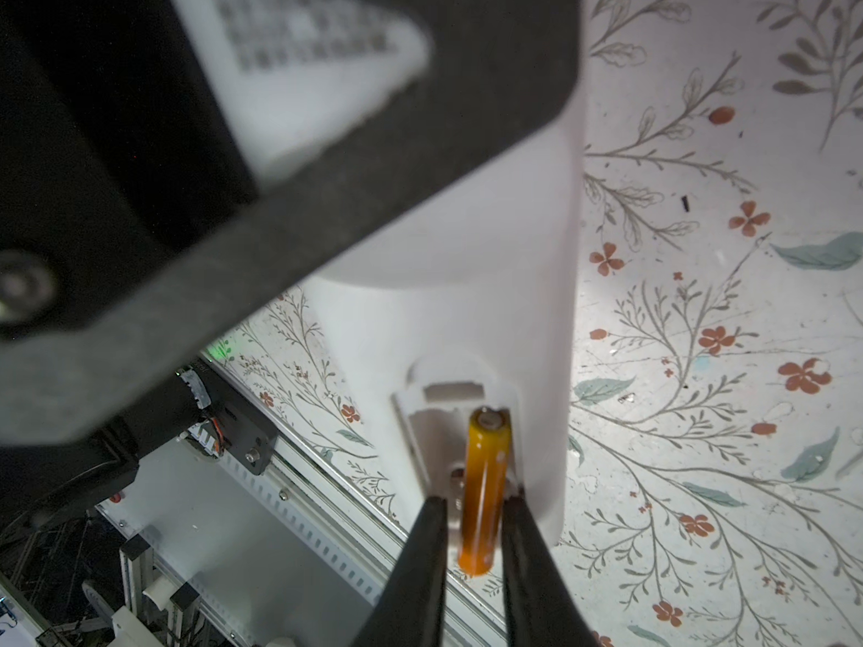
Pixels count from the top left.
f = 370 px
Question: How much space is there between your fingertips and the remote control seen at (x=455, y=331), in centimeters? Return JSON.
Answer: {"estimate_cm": 5.7}

